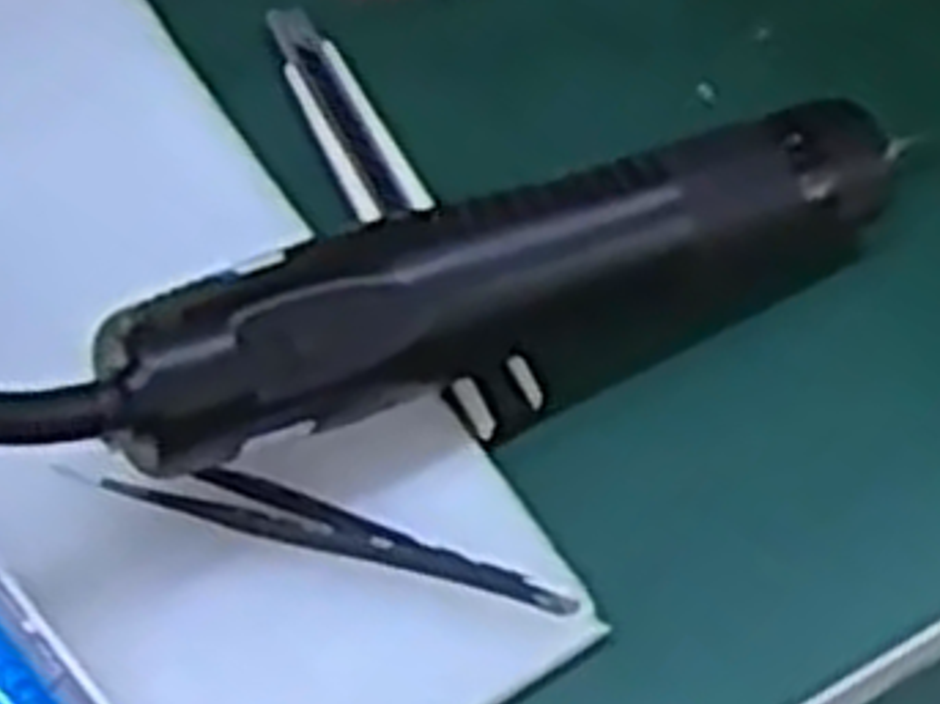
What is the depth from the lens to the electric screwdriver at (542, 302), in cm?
45.1
